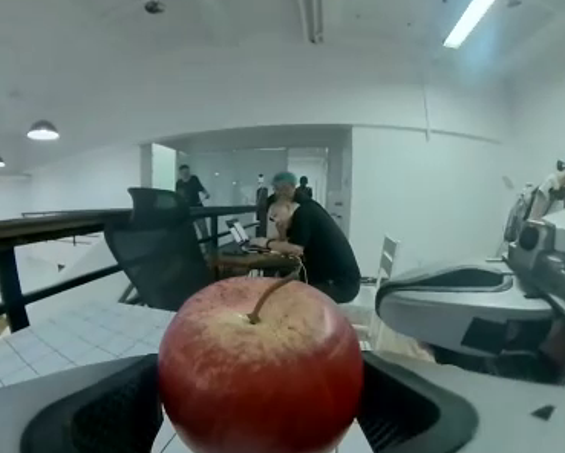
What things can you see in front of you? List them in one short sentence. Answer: I can see an apple, a black chair, a white chair, a railing, a laptop, some people and ceiling lights.
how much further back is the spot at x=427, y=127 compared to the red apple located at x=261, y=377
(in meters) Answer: about 2.62 m
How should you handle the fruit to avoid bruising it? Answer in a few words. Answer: Grip it gently and don't drop it.
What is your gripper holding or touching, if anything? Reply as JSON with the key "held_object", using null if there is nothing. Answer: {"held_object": "red apple"}
